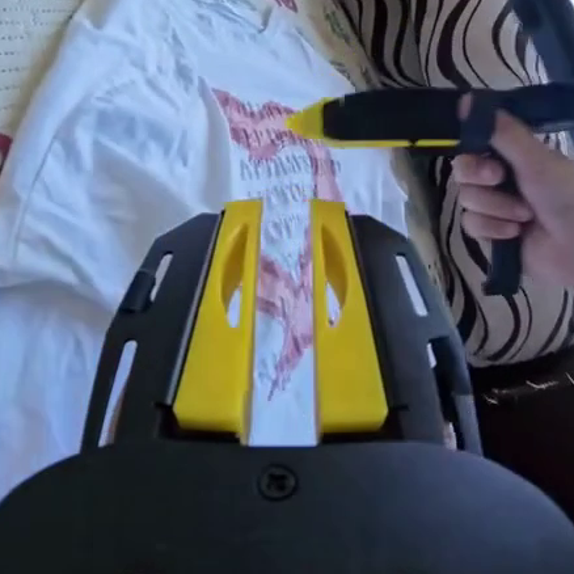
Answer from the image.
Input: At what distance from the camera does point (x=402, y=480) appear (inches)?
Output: ~2.1 inches
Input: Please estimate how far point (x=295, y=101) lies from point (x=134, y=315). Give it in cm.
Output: ~42.4 centimeters
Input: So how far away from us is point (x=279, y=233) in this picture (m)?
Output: ~0.347 meters
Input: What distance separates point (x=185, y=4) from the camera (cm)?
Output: ~31.4 centimeters
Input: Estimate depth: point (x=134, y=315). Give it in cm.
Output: ~8.4 centimeters
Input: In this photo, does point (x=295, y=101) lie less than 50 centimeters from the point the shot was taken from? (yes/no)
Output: yes
